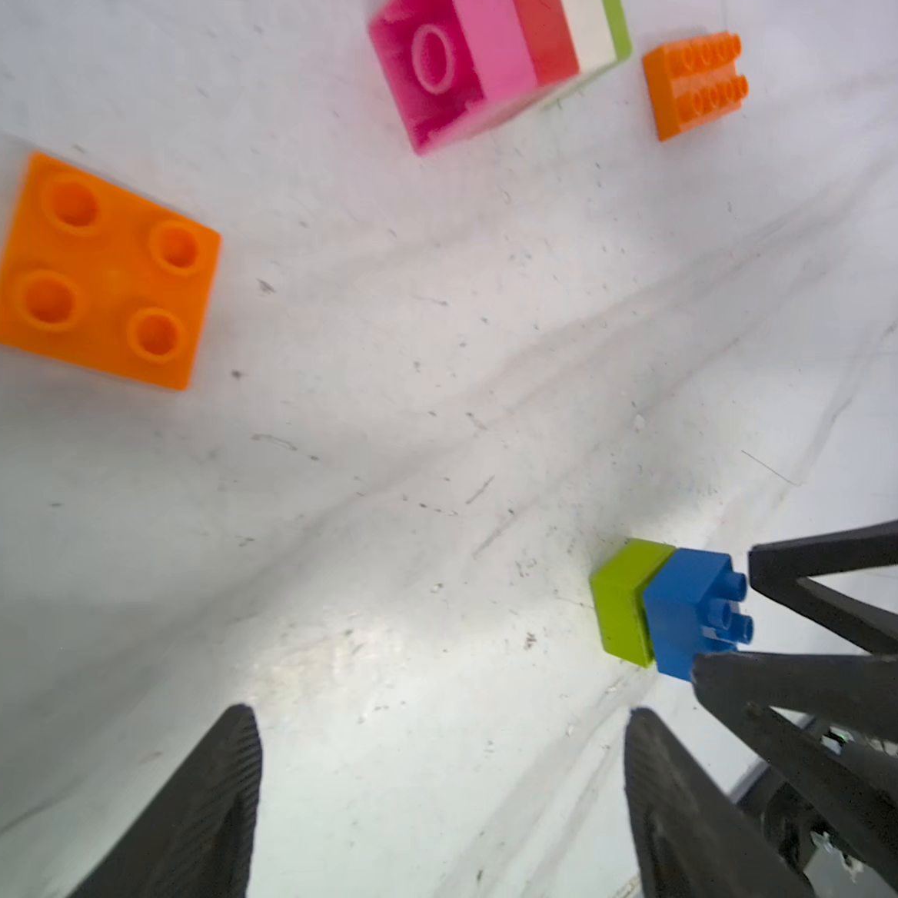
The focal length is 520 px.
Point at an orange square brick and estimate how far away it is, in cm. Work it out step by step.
Pixel: (102, 271)
Opposite edges: (81, 367), (129, 191)
Apparent size = sqrt((129 - 81)^2 + (367 - 191)^2) = 182 px
True size ≈ 3.1 cm
Depth = focal length * true size / apparent size = 520 * 3.1 / 182 = 8.9 cm
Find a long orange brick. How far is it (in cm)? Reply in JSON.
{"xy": [693, 84], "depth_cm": 21.7}
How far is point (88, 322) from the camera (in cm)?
9.1
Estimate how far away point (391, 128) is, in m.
0.139
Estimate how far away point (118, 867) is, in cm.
6.2
